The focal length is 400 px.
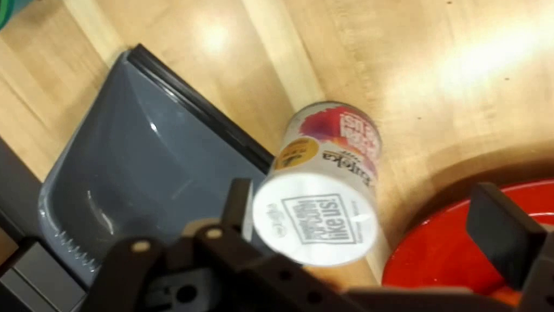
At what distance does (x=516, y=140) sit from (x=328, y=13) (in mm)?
156

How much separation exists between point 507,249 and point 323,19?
180mm

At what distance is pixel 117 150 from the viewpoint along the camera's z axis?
36.6 centimetres

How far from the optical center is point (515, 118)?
0.261 m

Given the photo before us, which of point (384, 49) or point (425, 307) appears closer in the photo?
point (425, 307)

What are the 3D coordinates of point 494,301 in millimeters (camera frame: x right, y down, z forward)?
(51, 34, 93)

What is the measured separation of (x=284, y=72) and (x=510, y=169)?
0.179m

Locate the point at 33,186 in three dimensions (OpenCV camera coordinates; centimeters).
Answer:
(-109.2, 13.8, 182.5)

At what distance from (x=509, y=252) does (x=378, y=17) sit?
166 mm

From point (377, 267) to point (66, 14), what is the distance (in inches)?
13.56

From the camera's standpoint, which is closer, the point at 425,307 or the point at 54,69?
the point at 425,307

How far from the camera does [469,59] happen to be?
246 mm

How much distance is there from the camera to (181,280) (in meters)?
0.110

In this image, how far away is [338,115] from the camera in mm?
272

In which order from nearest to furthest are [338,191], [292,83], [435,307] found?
[435,307], [338,191], [292,83]

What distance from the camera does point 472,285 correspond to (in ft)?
1.167

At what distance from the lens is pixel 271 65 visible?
0.286m

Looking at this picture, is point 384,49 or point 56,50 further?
point 56,50

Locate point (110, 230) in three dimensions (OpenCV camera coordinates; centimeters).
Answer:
(-17.0, 7.6, 41.3)

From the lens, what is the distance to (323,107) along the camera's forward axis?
0.286m

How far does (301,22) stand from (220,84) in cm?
8.3

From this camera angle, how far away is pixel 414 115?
0.917ft

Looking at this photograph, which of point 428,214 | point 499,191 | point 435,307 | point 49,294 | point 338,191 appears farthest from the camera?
point 49,294
